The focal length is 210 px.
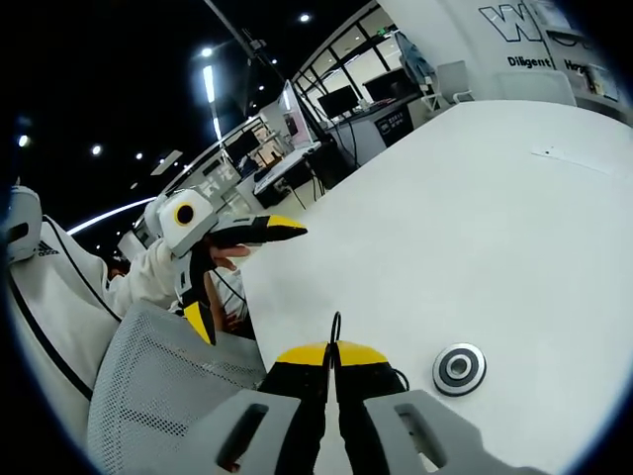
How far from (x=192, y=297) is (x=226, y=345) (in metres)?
0.105

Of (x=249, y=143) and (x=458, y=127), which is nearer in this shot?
(x=458, y=127)

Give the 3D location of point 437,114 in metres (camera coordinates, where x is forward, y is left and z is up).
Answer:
(1.623, -1.136, 1.316)

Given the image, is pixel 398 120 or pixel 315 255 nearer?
pixel 315 255

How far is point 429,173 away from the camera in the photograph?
36.4 centimetres

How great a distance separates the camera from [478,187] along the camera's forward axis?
259 millimetres

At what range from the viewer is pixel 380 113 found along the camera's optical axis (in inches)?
69.20

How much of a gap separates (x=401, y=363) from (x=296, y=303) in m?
0.177

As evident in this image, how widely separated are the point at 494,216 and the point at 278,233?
27.6 cm

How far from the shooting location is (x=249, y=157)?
3616 millimetres

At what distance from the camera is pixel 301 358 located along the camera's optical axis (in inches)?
3.16

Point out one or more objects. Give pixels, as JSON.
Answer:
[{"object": "mesh chair", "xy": [149, 395]}]

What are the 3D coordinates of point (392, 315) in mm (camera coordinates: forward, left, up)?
(199, -67, -74)

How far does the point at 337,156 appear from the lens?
8.562ft

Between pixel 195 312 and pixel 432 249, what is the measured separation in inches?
10.59

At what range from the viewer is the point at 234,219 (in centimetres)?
25.3

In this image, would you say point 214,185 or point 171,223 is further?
point 214,185

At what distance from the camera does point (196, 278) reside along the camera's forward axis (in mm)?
202
